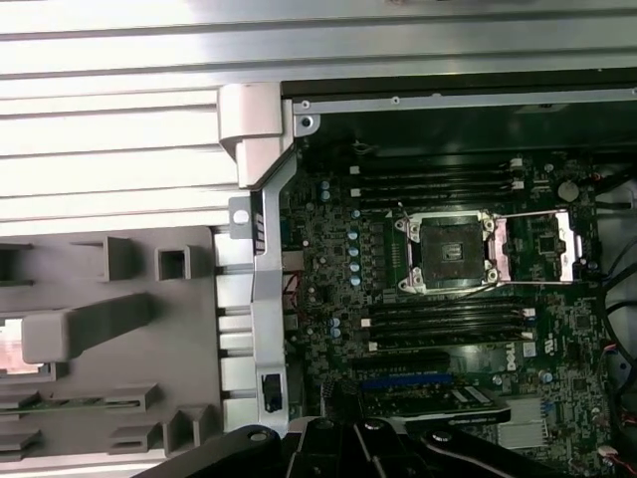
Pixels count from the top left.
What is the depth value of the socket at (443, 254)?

14.3 inches

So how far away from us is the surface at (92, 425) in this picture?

14.4 inches

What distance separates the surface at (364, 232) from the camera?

14.3 inches

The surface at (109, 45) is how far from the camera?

15.1 inches

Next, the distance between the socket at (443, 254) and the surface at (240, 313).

7.9 inches

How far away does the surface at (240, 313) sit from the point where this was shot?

15.0 inches

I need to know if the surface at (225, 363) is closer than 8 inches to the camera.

No

